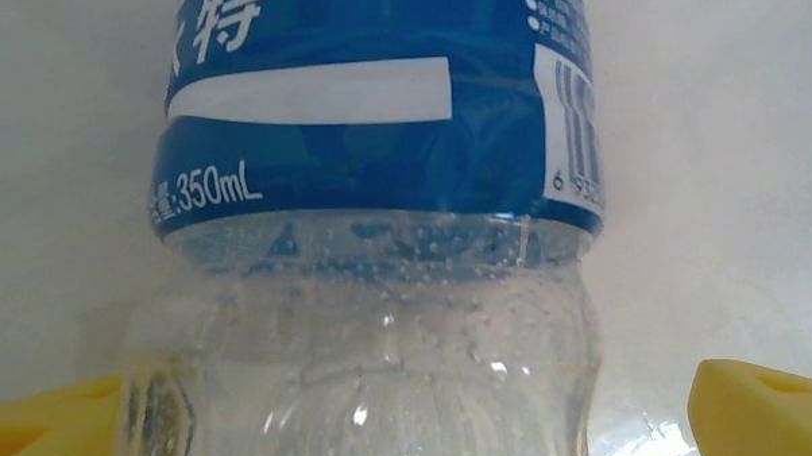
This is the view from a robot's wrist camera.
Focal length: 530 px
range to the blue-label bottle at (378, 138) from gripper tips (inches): 2.2
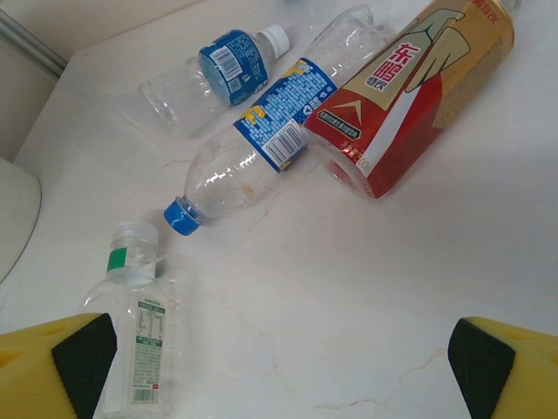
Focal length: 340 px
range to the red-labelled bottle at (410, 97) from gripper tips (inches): 6.7
